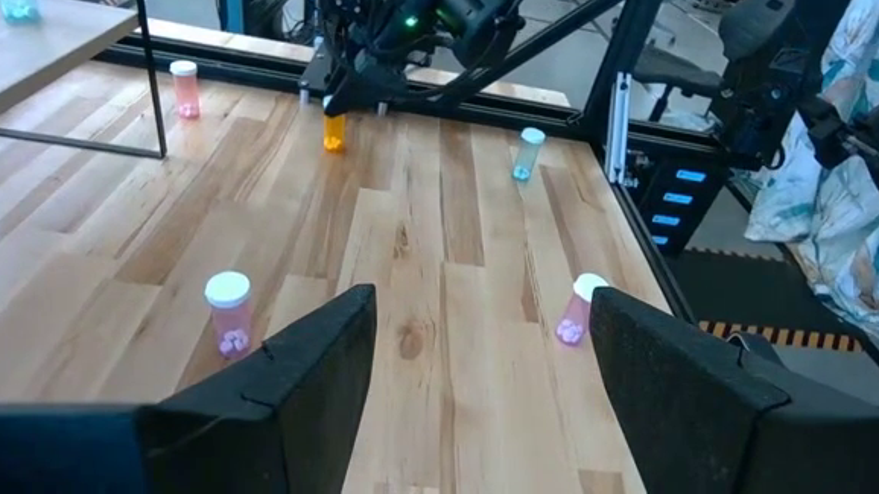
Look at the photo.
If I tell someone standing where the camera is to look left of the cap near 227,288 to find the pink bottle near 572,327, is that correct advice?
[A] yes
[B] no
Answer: B
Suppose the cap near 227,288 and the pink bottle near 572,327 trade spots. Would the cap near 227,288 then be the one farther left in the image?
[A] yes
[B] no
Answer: B
